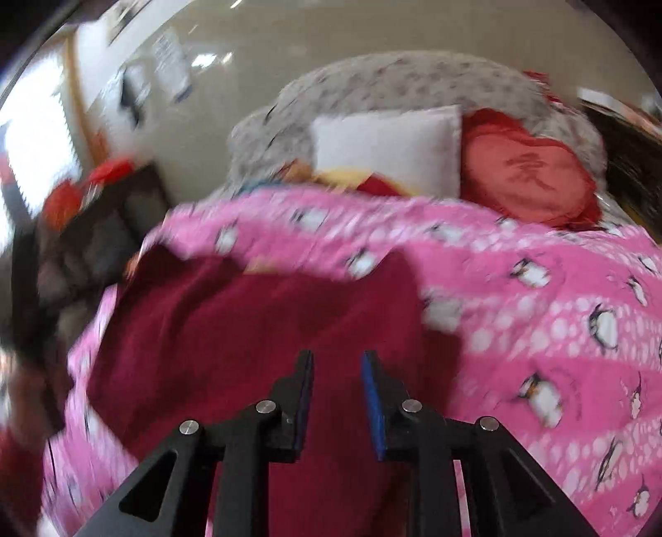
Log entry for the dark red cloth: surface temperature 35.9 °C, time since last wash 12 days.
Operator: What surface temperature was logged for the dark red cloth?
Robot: 35.9 °C
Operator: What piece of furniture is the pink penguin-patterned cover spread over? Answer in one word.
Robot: Bed
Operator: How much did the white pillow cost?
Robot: The photo doesn't show what the pillow cost.
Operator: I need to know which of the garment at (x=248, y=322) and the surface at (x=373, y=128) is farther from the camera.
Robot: surface at (x=373, y=128)
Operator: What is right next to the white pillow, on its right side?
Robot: A red cushion
